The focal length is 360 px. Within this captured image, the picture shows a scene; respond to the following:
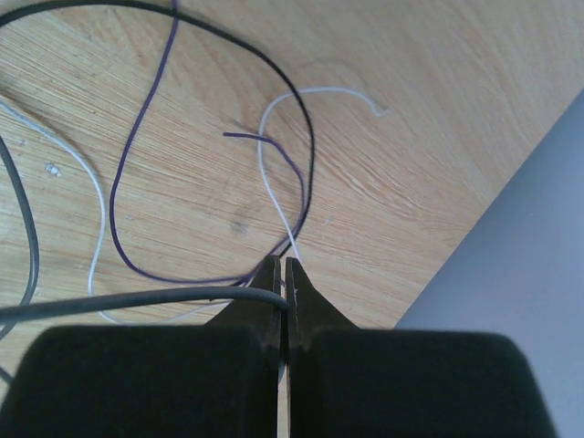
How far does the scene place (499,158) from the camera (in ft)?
1.189

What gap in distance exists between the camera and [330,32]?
0.607 ft

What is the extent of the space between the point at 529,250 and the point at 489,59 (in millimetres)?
278

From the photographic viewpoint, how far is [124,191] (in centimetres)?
17.2

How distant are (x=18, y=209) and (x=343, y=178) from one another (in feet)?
0.604

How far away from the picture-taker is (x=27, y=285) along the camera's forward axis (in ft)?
0.560

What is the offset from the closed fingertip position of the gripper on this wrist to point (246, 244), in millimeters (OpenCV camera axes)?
(-25, -3, 87)

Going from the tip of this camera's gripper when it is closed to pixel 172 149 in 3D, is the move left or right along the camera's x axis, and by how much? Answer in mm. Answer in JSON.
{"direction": "left", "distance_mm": 54}

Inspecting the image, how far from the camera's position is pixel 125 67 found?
14.4 cm

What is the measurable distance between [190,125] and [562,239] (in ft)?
1.481

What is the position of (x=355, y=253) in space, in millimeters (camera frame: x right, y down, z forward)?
(53, 28, 314)

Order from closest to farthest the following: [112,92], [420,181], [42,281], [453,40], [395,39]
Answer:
1. [112,92]
2. [42,281]
3. [395,39]
4. [453,40]
5. [420,181]

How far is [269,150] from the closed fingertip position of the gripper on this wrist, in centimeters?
8.1

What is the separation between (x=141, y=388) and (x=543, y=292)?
0.505 metres

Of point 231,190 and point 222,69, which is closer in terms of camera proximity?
point 222,69

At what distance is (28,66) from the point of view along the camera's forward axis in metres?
0.128

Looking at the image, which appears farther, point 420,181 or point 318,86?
point 420,181

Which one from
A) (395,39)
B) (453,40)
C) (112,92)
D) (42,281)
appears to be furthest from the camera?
(453,40)

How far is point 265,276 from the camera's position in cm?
11.5

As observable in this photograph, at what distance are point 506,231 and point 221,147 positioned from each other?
423 mm

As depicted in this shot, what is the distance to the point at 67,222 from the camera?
16.5cm

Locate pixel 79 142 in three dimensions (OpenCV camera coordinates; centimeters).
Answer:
(-9.0, -3.3, 15.0)

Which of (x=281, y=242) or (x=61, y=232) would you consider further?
(x=281, y=242)

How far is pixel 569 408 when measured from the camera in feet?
1.258

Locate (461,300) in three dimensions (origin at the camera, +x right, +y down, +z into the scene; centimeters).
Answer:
(22.5, 10.7, 48.1)

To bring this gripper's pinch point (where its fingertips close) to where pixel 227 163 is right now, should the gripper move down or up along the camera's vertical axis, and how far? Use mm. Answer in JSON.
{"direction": "up", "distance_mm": 49}

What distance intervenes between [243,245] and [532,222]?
1.297 feet
